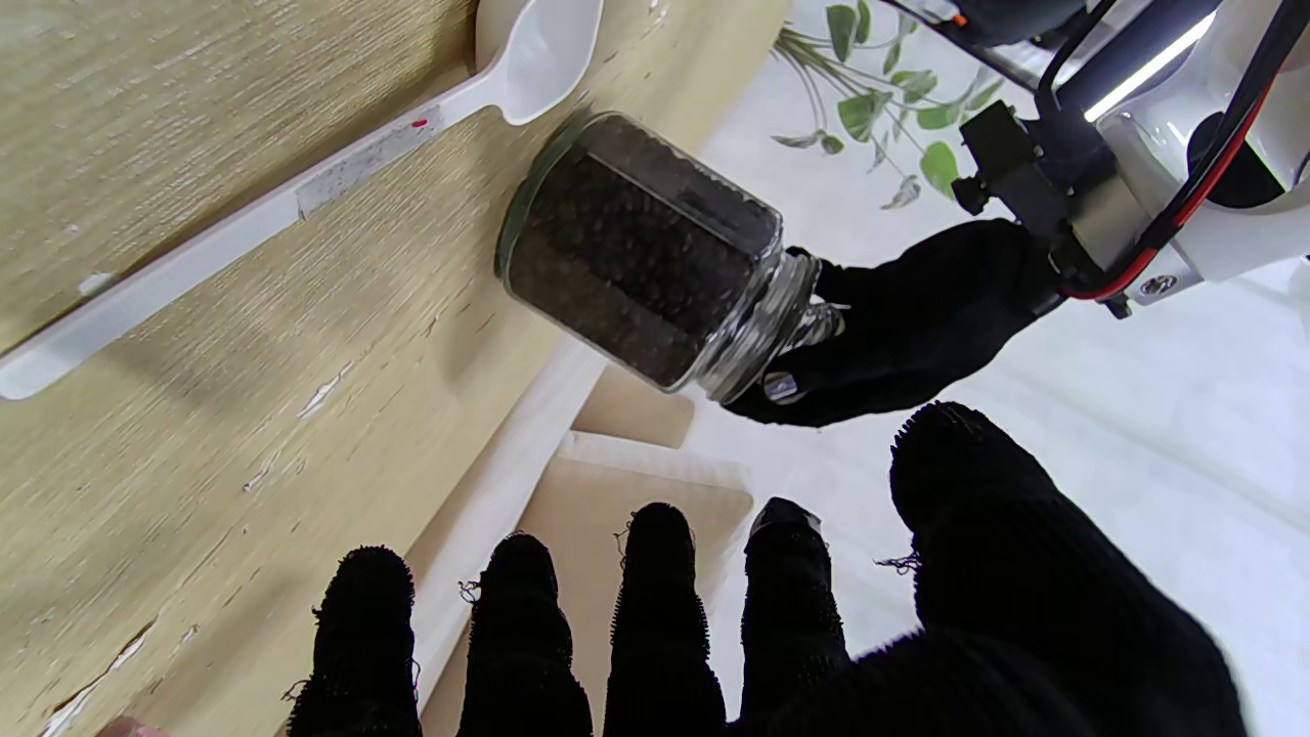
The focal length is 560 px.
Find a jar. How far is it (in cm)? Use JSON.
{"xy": [643, 257], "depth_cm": 26.1}
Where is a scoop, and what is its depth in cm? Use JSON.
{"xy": [534, 32], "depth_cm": 17.0}
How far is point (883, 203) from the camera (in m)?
0.90
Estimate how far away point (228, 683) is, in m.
0.28
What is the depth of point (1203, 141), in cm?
20.4
